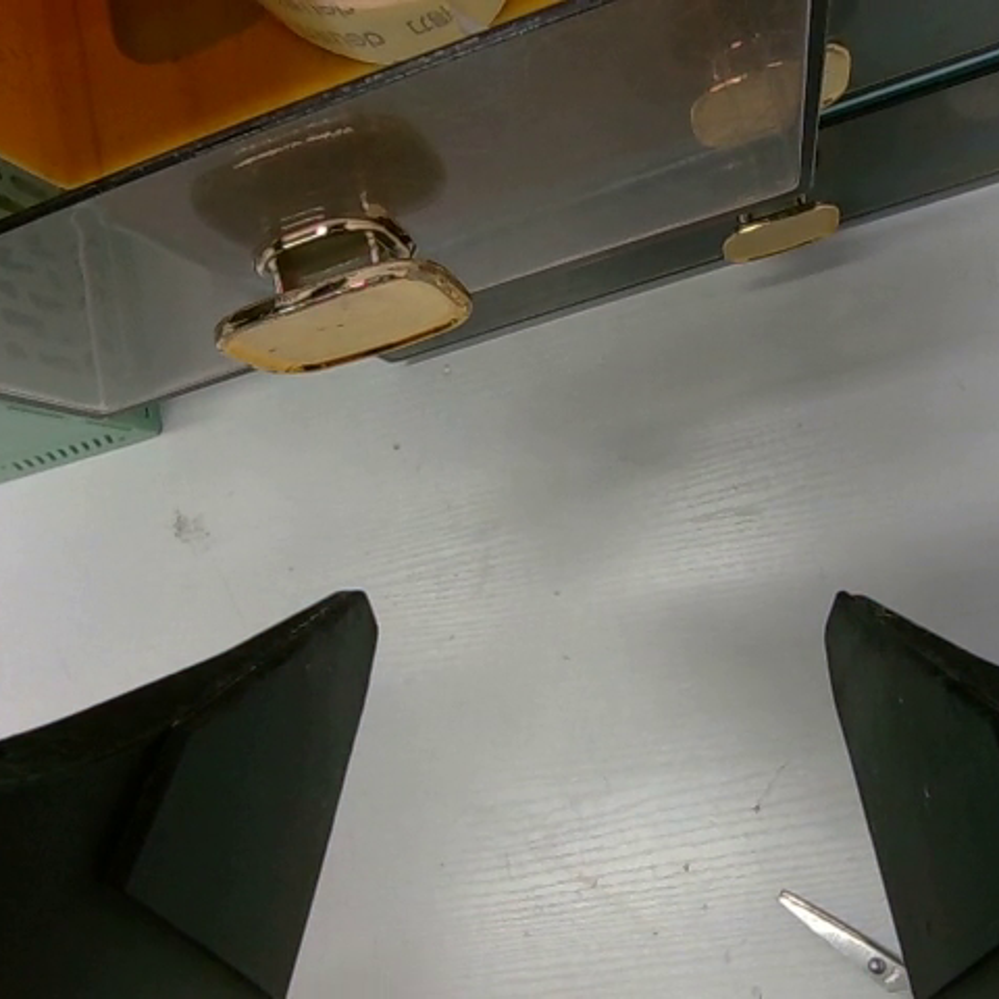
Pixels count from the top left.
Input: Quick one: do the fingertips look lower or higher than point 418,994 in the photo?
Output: The fingertips are higher in the photo.
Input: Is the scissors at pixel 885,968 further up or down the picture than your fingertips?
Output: In the picture, the scissors at pixel 885,968 appears further down.
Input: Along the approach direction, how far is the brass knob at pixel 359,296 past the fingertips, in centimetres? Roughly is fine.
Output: 2 centimetres in the pointing direction.
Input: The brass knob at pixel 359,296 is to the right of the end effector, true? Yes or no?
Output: No
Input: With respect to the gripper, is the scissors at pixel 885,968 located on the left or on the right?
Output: It's right for the scissors at pixel 885,968.
